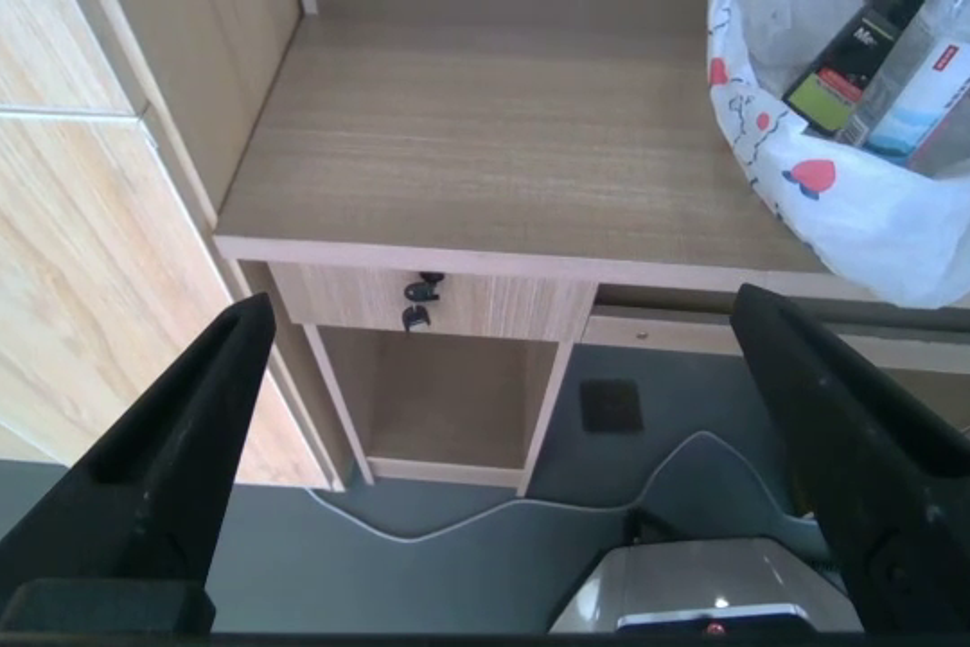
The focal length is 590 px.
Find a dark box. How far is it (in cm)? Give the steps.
Pixel: (843, 69)
Edge pixels: (836, 38), (875, 72)
Size in the image = √((875 - 836)² + (72 - 38)²) = 52 px
Physical size ≈ 3.9 cm
Depth = focal length · physical size / size in the image = 590 · 3.9 / 52 = 44.2 cm
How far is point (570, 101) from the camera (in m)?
0.562
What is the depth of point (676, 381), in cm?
119.6
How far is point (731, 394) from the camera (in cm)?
117.9
